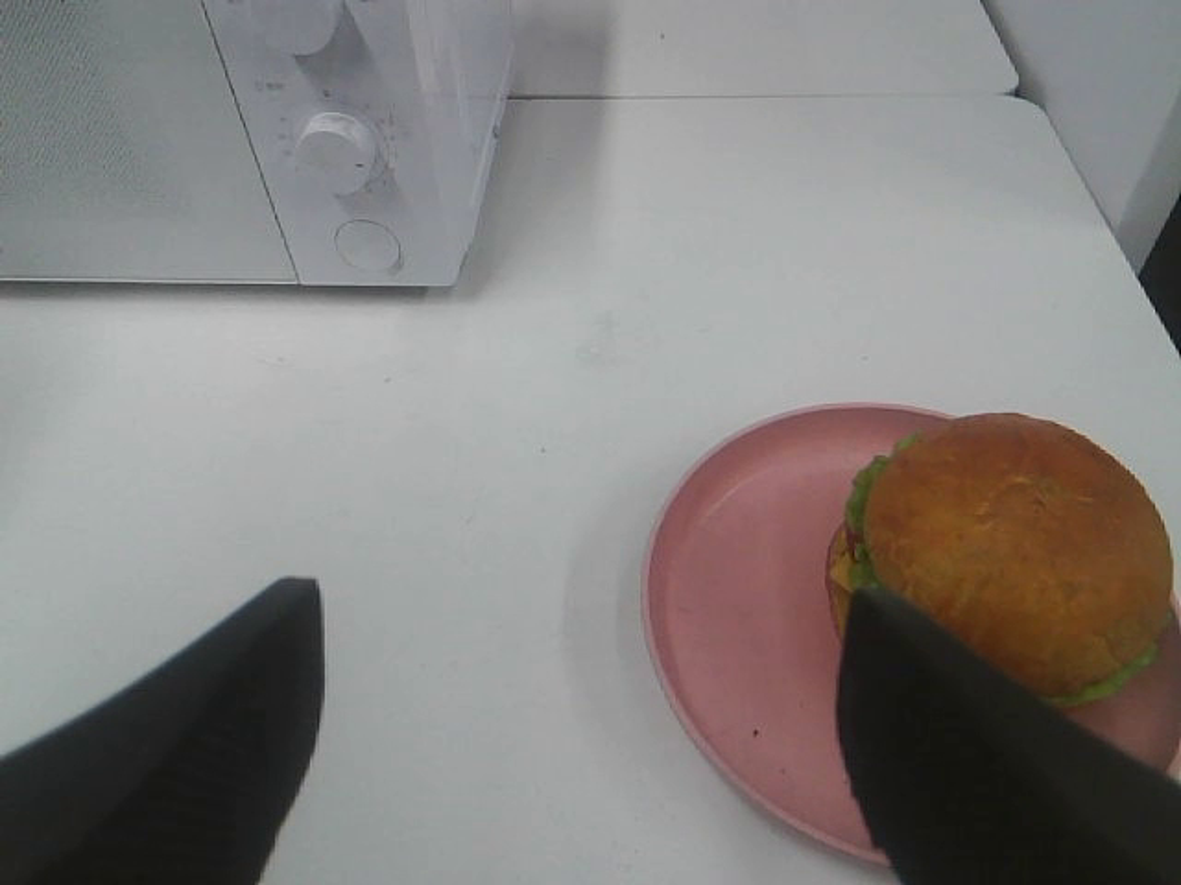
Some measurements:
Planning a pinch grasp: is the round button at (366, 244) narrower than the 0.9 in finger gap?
No.

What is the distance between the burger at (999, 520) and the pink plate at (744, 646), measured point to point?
Approximately 4.7 in.

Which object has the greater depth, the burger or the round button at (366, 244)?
The round button.

